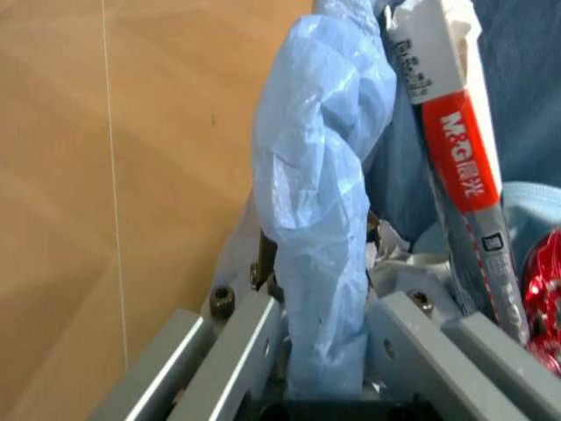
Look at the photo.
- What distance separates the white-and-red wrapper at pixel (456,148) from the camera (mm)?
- 107 mm
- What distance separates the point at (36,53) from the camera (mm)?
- 510 mm
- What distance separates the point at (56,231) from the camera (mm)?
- 400 mm
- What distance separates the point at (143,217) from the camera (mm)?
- 426 mm
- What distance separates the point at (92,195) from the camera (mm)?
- 427 mm
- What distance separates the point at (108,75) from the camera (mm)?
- 514 mm
